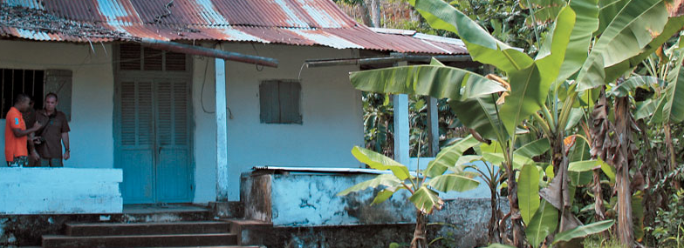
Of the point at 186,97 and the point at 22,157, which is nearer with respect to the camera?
the point at 22,157

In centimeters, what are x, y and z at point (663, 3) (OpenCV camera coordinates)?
(223, -84, 523)

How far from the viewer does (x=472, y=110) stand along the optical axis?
5.58m

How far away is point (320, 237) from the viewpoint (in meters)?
8.07

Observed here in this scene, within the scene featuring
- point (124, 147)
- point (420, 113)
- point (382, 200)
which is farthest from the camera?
point (420, 113)

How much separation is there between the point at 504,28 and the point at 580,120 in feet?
18.2

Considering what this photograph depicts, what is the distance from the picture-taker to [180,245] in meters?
7.47

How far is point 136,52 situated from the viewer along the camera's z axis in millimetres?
9510

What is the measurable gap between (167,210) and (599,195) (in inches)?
186

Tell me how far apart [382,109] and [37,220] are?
9.64 metres

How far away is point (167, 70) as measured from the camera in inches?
378

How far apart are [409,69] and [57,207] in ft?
13.9

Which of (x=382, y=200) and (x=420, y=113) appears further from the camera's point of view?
(x=420, y=113)

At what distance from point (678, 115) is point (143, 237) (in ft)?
17.5

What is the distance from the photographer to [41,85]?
8.86 metres

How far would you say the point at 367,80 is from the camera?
568cm

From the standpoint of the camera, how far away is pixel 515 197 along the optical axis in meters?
5.34

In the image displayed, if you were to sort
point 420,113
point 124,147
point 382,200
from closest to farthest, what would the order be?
point 382,200 < point 124,147 < point 420,113

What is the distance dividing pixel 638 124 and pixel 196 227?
211 inches

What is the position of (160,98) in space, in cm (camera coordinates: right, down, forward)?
(-241, -34, 953)

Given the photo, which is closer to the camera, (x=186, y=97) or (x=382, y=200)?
(x=382, y=200)

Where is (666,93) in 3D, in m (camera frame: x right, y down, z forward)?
(3.07, -0.29, 7.17)

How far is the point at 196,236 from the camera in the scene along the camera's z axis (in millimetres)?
7562
